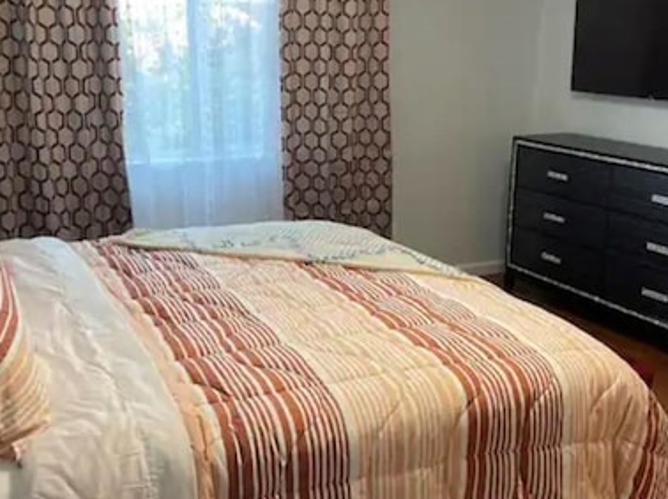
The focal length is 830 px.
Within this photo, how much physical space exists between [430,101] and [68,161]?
201 centimetres

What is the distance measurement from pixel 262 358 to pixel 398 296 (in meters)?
0.63

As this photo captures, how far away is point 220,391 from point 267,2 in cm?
270

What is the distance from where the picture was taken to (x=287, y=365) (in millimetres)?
1934

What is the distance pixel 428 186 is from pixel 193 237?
78.8 inches

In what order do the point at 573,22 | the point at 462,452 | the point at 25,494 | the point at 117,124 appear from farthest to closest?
the point at 573,22, the point at 117,124, the point at 462,452, the point at 25,494

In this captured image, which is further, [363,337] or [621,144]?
[621,144]

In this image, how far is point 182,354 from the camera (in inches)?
78.4

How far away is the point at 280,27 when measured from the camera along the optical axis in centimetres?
404

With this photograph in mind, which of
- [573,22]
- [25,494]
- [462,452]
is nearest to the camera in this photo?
[25,494]

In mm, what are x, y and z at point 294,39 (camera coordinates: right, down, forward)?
(-197, -1036, 4071)

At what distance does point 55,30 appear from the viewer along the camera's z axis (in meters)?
3.57

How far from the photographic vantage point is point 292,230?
3183 mm

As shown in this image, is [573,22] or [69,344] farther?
[573,22]

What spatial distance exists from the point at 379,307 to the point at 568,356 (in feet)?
1.86

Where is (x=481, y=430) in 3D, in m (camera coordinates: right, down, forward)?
(0.33, 0.41, 1.86)

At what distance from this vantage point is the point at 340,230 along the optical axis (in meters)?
3.21

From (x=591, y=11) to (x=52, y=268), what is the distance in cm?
314

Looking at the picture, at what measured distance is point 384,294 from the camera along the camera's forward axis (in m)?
2.49

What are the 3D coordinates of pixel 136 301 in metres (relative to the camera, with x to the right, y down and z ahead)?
(-0.57, 0.15, 2.38)

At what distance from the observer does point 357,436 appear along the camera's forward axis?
174cm

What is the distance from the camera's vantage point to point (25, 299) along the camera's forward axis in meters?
2.30

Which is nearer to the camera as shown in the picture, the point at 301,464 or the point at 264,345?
the point at 301,464
